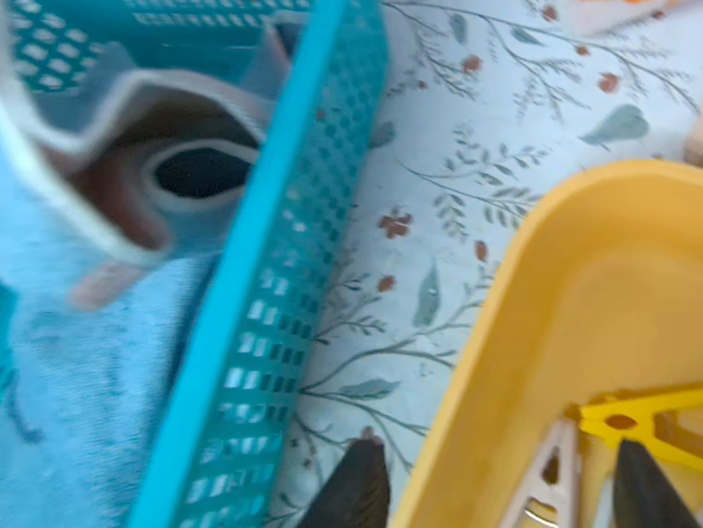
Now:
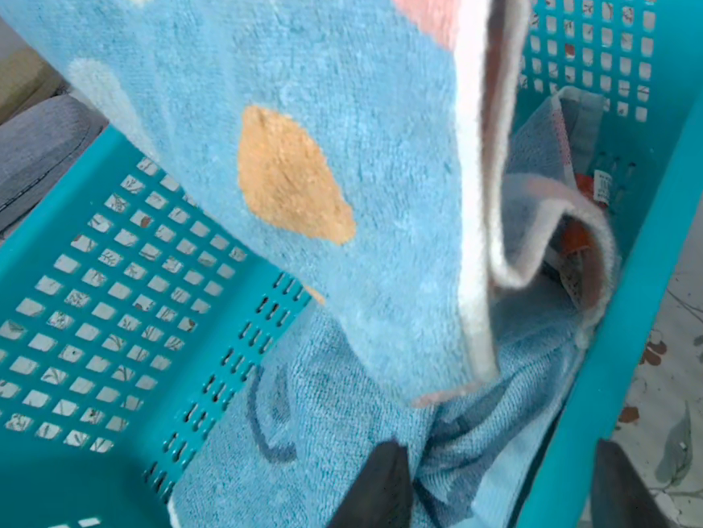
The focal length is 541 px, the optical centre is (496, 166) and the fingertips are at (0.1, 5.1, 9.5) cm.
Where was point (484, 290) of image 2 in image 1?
[38, 157]
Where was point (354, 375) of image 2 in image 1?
[88, 329]
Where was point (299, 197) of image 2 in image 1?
out of view
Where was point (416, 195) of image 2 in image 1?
out of view
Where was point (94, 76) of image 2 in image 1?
out of view
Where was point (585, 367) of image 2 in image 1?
[239, 220]
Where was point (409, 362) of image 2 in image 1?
[33, 261]
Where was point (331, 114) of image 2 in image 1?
out of view
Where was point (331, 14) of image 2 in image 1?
out of view
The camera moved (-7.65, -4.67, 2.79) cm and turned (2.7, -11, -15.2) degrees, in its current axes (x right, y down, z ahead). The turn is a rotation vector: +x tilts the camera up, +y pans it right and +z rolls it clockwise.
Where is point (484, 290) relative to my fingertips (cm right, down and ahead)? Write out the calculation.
In image 1: (38, 157)
Lens distortion: small
Without the rotation = (38, 157) rotated by (-2.7, 11, 15.2) degrees = (206, 90)
Shift in x = 206 - 484 = -278 px
Pixels from centre = 206 - 496 = -290 px
Depth = (focal length · move right - pixels from centre · move ahead) / shift = (541 · (-7.65) - (-290) · 2.79) / (-278) = (-4138.65 - (-809.1)) / (-278) = -3329.55 / (-278) = 12.0 cm
Right of the camera ≈ -0.3 cm
Down from the camera ≈ 2.6 cm
Offset = (right, down, depth) - fingertips = (-0.3, 2.6, 12.0) - (0.1, 5.1, 9.5) = (-0.4, -2.5, 2.5) cm
Between the fingers? no
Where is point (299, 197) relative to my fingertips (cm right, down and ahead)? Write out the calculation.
In image 1: out of view, so can't triangulate
Depth ≈ 16.0 cm
Right of the camera = (x - centre x) · depth / focal length = (299 - 496) · 16.0 / 541 = -5.8 cm
Down from the camera = (y - centre y) · depth / focal length = (197 - 166) · 16.0 / 541 = 0.9 cm
Offset = (right, down, depth) - fingertips = (-5.8, 0.9, 16.0) - (0.1, 5.1, 9.5) = (-5.9, -4.2, 6.5) cm
Between the fingers? no
